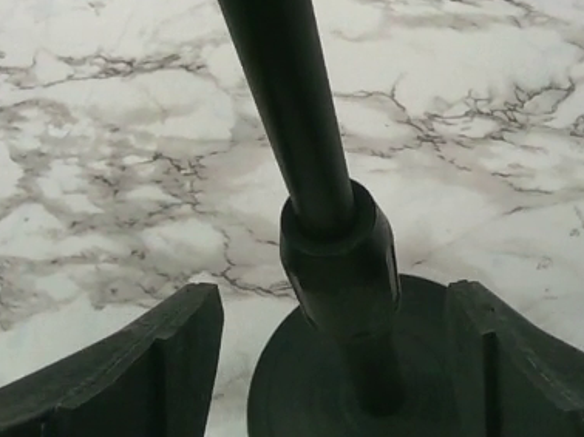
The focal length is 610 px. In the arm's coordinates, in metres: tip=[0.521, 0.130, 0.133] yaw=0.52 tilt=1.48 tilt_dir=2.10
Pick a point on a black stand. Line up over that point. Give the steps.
Black stand: pixel (351, 414)
Spot straight below the gripper: (333, 298)
Gap right in the image ≈ -0.008 m (measured parallel to the ground, though from here the point appears right of the landing spot)
Gap up in the image ≈ 0.001 m
Image right, in the arm's axes = (cos(yaw), sin(yaw)) = (cos(0.52), sin(0.52)) = (0.868, 0.497)
Image up, in the arm's axes = (-sin(yaw), cos(yaw)) = (-0.497, 0.868)
Move = gap right · image right + gap up · image up = -0.008 · (0.868, 0.497) + 0.001 · (-0.497, 0.868) = (-0.007, -0.003) m
Target = tip + move = (0.521, 0.130) + (-0.007, -0.003) = (0.514, 0.127) m
Length of the move = √((-0.007)² + (-0.003)²) = 0.008 m
Already lined up (within 0.02 m)? 0.008 < 0.02, so yes
